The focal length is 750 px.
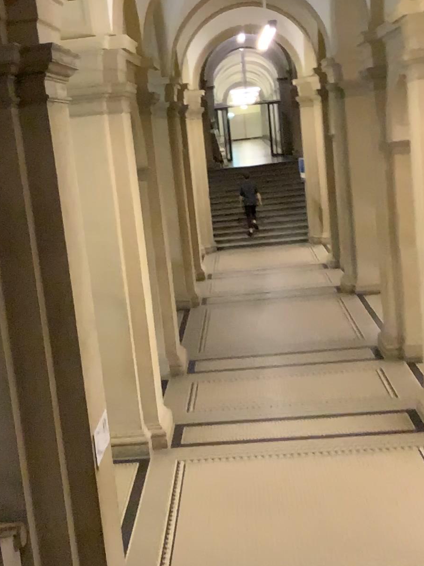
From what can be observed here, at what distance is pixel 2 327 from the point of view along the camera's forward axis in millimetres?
4373

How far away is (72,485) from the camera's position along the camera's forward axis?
475 centimetres

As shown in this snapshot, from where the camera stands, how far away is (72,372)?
15.5 feet

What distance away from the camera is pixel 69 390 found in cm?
471

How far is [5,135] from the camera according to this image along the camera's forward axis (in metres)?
4.30

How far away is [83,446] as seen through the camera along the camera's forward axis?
15.8ft
